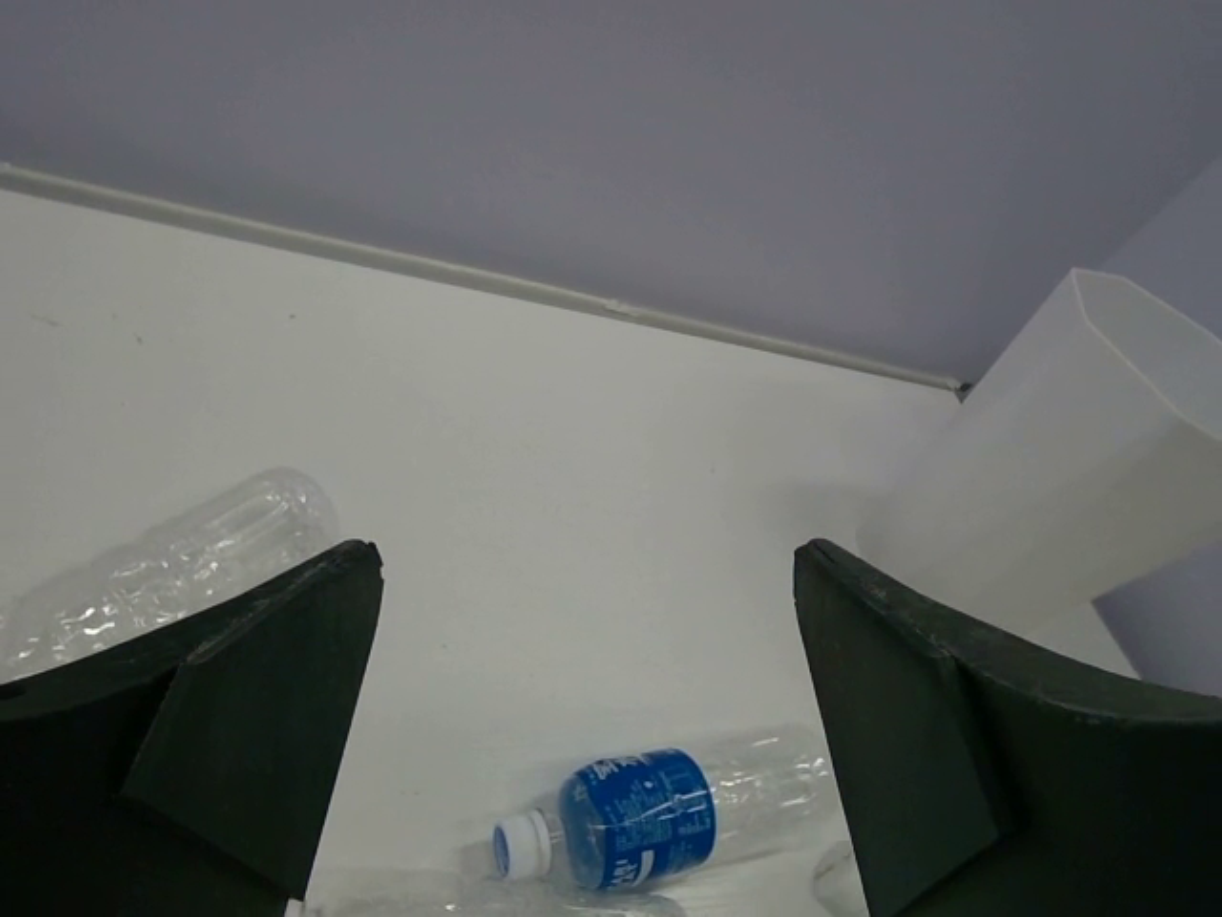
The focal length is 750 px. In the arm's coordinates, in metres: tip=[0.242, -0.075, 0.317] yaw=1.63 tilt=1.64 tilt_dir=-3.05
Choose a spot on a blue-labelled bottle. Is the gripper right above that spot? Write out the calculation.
Blue-labelled bottle: pixel (634, 820)
Where the gripper would land: (353, 910)
Error right in the image ≈ 0.127 m
Error up in the image ≈ 0.044 m
Image right, in the arm's axes = (cos(yaw), sin(yaw)) = (cos(1.63), sin(1.63)) = (-0.059, 0.998)
Image up, in the arm's axes = (-sin(yaw), cos(yaw)) = (-0.998, -0.059)
Move = error right × image right + error up × image up = 0.127 × (-0.059, 0.998) + 0.044 × (-0.998, -0.059) = (-0.051, 0.124) m
New position = tip + move = (0.242, -0.075) + (-0.051, 0.124) = (0.191, 0.049) m
Length of the move = √((-0.051)² + 0.124²) = 0.134 m
Lined up (within 0.02 m)? 0.134 ≥ 0.02, so no
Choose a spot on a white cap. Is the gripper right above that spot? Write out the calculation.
White cap: pixel (520, 839)
Where the gripper would land: (353, 910)
Error right in the image ≈ 0.071 m
Error up in the image ≈ 0.032 m
Image right, in the arm's axes = (cos(yaw), sin(yaw)) = (cos(1.63), sin(1.63)) = (-0.059, 0.998)
Image up, in the arm's axes = (-sin(yaw), cos(yaw)) = (-0.998, -0.059)
Move = error right × image right + error up × image up = 0.071 × (-0.059, 0.998) + 0.032 × (-0.998, -0.059) = (-0.036, 0.069) m
New position = tip + move = (0.242, -0.075) + (-0.036, 0.069) = (0.206, -0.006) m
Length of the move = √((-0.036)² + 0.069²) = 0.078 m
Lined up (within 0.02 m)? 0.078 ≥ 0.02, so no
